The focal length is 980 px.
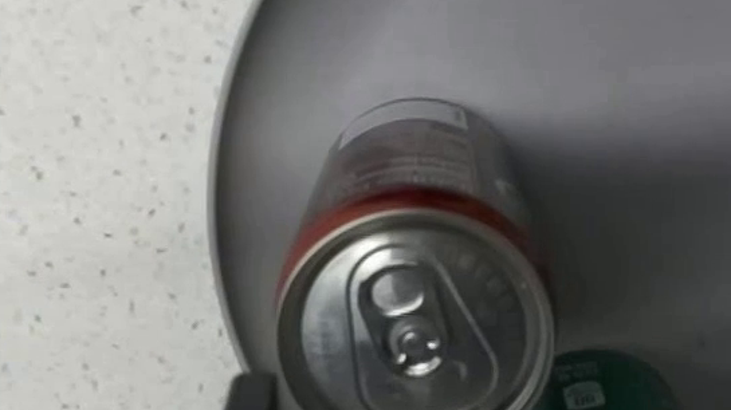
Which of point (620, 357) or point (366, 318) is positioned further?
point (620, 357)

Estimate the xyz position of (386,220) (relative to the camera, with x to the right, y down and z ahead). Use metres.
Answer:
(0.004, 0.003, 0.180)

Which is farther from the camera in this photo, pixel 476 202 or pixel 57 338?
pixel 57 338

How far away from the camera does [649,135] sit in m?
0.28

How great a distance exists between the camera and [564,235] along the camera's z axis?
0.941 feet

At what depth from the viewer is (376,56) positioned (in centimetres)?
27.2

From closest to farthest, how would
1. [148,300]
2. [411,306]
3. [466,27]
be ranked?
[411,306] < [466,27] < [148,300]

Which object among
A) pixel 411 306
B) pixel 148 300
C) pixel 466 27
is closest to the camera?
pixel 411 306

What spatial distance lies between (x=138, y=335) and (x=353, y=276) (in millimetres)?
140

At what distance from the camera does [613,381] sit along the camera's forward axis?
0.27 m

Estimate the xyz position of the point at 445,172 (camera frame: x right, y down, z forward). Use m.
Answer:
(0.016, -0.006, 0.200)

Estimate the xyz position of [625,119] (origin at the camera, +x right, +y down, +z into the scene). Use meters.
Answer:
(0.072, -0.023, 0.277)

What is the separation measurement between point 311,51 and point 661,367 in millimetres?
142

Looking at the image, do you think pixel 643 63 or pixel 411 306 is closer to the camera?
pixel 411 306

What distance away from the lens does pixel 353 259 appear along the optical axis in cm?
18.2

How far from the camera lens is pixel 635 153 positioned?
11.02 inches

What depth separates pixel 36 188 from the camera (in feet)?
0.95

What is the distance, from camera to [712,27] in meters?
0.27

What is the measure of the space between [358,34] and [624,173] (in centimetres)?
8.4

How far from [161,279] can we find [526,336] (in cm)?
14.5

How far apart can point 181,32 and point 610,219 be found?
0.432 feet

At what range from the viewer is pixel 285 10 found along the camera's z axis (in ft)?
0.87
